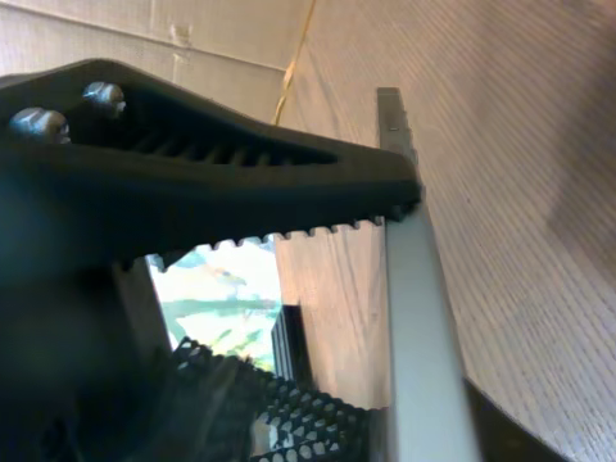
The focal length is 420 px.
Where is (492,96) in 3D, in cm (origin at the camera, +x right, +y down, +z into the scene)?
(10.2, -7.4, 22.7)

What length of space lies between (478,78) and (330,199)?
21.4 cm

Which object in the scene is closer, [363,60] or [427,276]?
[427,276]

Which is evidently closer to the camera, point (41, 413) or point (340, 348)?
point (41, 413)

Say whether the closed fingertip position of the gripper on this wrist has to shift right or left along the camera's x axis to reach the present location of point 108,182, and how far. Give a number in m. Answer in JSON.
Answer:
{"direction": "left", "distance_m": 0.026}

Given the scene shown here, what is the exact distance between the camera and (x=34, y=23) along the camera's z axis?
0.583m

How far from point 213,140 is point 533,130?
0.174 meters

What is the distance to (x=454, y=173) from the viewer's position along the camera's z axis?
0.822 ft

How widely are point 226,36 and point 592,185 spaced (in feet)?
1.926

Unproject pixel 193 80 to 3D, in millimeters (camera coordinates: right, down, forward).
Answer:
(-184, -242, 667)

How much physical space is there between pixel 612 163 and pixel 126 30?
25.36 inches

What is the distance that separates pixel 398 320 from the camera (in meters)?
0.066

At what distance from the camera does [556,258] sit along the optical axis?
178 mm

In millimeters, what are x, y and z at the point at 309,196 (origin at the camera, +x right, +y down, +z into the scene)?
(0, -5, 65)

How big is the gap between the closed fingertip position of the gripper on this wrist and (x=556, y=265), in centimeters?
13.7

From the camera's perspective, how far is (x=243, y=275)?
1.033 metres

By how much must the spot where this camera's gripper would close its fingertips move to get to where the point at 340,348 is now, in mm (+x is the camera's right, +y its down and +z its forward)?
(29, 73, 288)

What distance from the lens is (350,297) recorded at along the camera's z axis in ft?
1.220

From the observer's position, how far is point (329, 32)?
516 millimetres

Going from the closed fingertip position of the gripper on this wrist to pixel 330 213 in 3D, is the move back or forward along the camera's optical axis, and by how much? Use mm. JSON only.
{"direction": "back", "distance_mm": 28}

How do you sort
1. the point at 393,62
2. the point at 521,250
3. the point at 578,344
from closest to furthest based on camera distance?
the point at 578,344 → the point at 521,250 → the point at 393,62

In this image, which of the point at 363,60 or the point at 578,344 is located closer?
the point at 578,344

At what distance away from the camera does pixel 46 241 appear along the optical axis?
1.98 inches

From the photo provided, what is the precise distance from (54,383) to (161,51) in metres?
0.646

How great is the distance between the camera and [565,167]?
17.9 centimetres

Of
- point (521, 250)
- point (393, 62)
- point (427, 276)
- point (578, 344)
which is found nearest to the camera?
point (427, 276)

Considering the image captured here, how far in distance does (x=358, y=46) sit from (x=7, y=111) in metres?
0.402
